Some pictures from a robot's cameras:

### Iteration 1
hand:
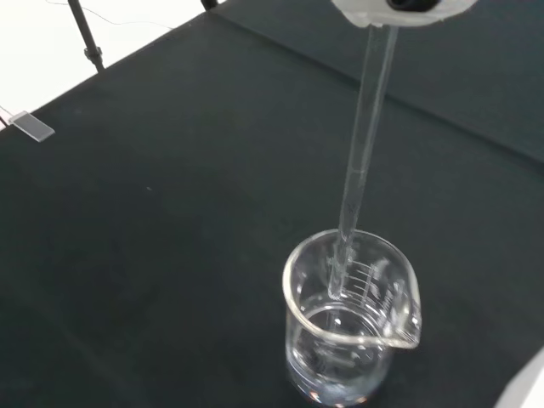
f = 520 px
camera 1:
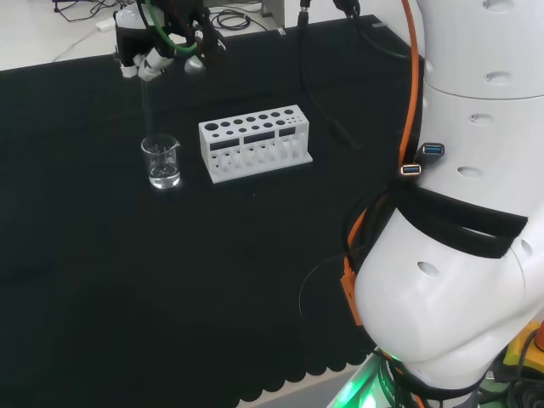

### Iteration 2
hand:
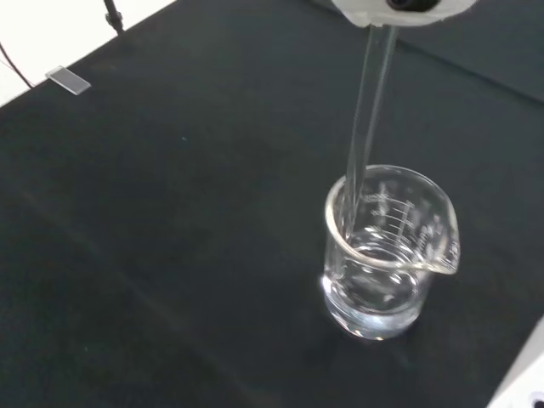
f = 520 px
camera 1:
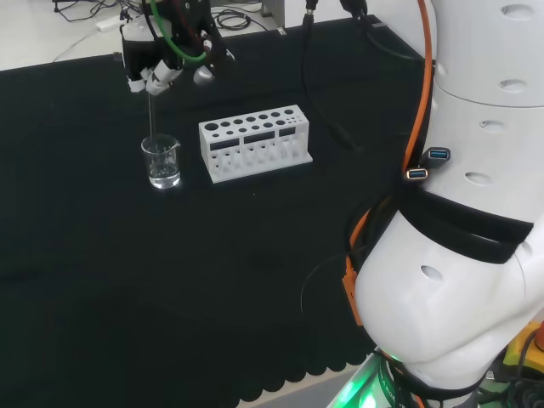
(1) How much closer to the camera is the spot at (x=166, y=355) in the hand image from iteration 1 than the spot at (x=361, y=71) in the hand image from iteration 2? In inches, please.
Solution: 6.2 in
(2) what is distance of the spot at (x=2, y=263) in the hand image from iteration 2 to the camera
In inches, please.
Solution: 14.7 in
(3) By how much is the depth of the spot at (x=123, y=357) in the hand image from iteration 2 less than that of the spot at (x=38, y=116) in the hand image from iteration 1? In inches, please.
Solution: 6.4 in
